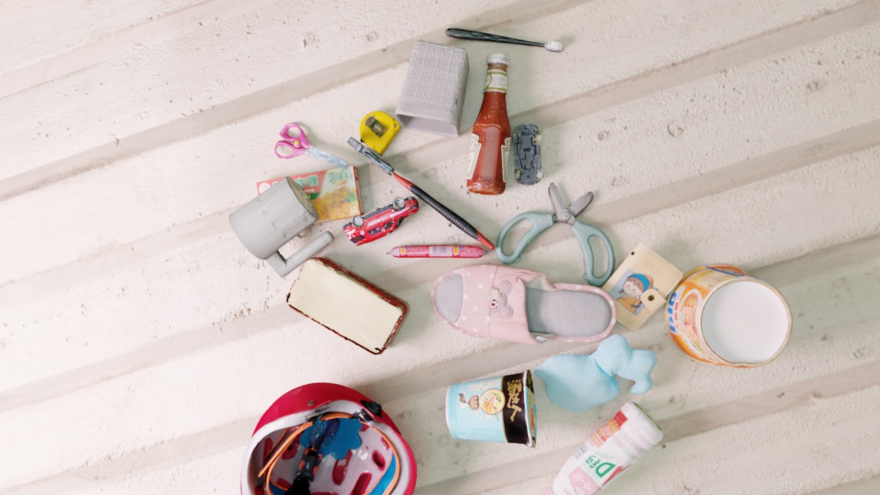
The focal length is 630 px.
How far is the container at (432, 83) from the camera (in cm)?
92.6
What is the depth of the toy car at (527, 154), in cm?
93.9
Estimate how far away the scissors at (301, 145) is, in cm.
96.9
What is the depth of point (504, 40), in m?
0.94
